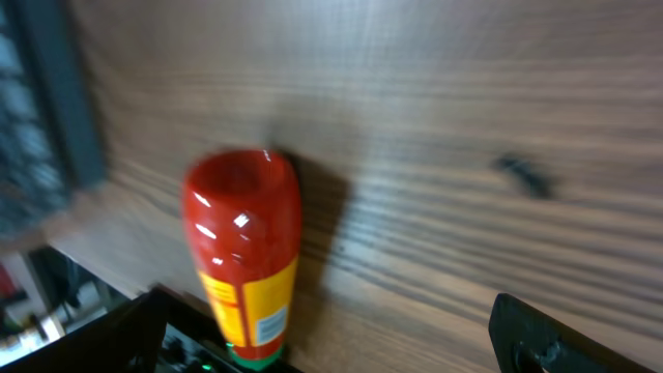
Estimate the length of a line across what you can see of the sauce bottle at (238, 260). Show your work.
True size ~ 5.3 cm
Endpoints: (194, 260), (296, 260)
Size in the image = 296 - 194 = 102 px
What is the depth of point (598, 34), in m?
0.103
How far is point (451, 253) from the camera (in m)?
0.156
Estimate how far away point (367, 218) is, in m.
0.177
